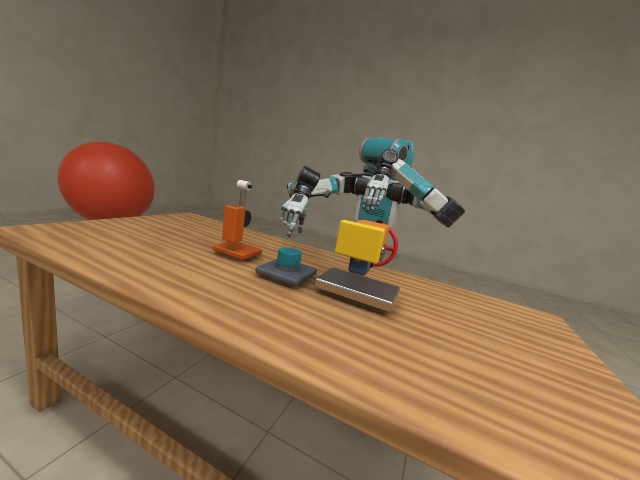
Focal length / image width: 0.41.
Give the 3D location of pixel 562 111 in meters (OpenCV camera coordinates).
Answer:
(3.368, -1.785, 3.898)

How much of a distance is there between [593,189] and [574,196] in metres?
0.218

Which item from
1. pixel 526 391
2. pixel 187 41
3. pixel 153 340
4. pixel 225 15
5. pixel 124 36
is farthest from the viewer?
pixel 225 15

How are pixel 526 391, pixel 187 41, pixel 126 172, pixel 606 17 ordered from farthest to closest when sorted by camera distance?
pixel 187 41, pixel 606 17, pixel 126 172, pixel 526 391

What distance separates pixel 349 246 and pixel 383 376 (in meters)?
0.353

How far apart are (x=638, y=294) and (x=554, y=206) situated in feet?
5.209

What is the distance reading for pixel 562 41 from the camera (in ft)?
12.438

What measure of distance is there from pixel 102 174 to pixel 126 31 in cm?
360.3

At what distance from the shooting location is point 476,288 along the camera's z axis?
388.7cm

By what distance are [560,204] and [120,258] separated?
17.124ft

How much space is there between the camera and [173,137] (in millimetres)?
5461

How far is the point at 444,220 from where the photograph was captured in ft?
3.569

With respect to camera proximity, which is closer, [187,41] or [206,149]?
[187,41]

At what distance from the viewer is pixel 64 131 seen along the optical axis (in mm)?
3940

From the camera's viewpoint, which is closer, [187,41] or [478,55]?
[478,55]

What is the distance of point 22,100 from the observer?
137.68 inches

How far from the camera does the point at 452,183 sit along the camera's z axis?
4.577 meters

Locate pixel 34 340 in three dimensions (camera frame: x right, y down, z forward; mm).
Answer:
(-1145, 403, 1126)

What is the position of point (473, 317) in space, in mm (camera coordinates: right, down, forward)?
(522, 264, 954)

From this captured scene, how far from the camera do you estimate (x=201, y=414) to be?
4.349 ft

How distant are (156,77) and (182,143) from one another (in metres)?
1.178

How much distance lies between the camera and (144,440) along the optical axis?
2.984ft

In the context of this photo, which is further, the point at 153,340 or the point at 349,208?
the point at 349,208
